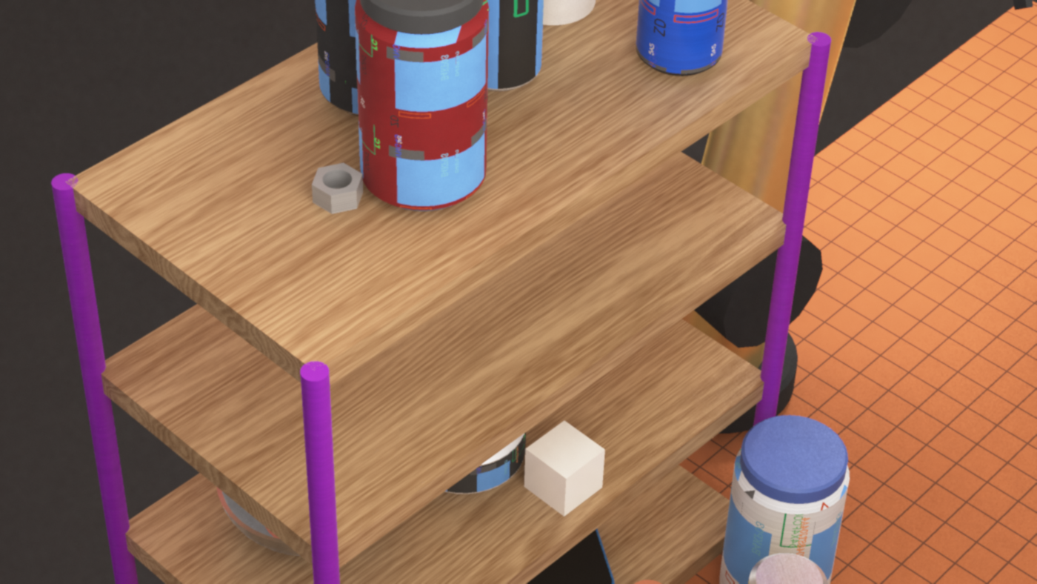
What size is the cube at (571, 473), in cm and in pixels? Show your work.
Real size ≈ 5.6 cm
Edges: (532, 444), (595, 491)
Size in pixels = √((595 - 532)² + (491 - 444)²) = 79 px
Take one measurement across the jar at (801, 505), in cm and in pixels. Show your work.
Real size ≈ 8.0 cm
Edges: (730, 495), (843, 511)
Size in pixels = √((843 - 730)² + (511 - 495)²) = 114 px
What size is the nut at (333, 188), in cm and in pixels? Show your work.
Real size ≈ 2.8 cm
Edges: (312, 188), (362, 188)
Size in pixels = 362 - 312 = 50 px
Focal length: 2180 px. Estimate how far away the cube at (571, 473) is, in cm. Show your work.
Distance = focal length · real size / size in pixels = 2180 · 5.6 / 79 = 154.5 cm
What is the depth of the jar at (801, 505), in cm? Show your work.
Distance = focal length · real size / size in pixels = 2180 · 8.0 / 114 = 153.0 cm
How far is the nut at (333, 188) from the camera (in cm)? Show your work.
Distance = focal length · real size / size in pixels = 2180 · 2.8 / 50 = 122.1 cm
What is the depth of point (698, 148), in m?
3.051
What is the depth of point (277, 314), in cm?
116.2
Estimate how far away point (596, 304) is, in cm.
139.1
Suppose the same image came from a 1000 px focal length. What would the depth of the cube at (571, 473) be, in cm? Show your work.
Distance = focal length · real size / size in pixels = 1000 · 5.6 / 79 = 70.9 cm
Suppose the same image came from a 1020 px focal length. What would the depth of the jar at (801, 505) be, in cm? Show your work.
Distance = focal length · real size / size in pixels = 1020 · 8.0 / 114 = 71.6 cm
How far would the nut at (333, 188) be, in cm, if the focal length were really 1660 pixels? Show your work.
Distance = focal length · real size / size in pixels = 1660 · 2.8 / 50 = 93.0 cm
